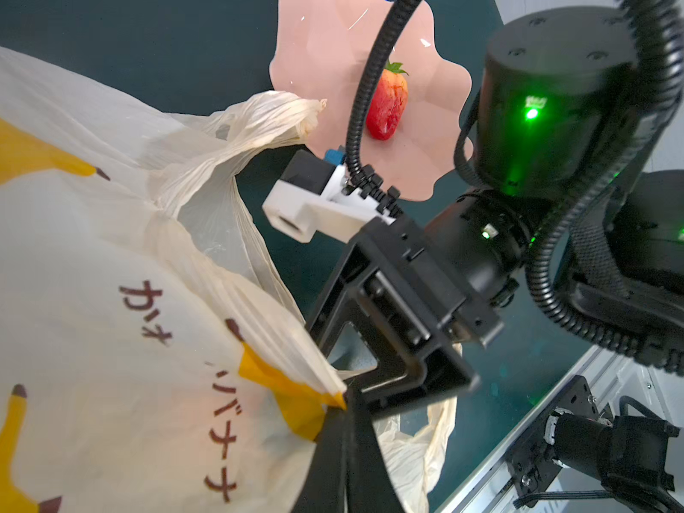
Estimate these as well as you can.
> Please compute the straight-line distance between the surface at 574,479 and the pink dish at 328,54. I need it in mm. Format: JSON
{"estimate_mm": 597}
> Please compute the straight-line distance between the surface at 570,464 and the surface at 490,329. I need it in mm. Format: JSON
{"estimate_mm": 421}
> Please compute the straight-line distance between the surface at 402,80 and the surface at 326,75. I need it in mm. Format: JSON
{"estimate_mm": 88}
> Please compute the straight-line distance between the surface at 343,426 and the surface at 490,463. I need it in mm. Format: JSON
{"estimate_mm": 395}
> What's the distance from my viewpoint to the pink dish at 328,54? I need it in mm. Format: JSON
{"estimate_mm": 324}
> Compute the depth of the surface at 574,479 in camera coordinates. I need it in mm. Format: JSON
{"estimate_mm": 385}
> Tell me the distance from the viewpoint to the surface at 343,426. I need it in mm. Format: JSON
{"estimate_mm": 79}
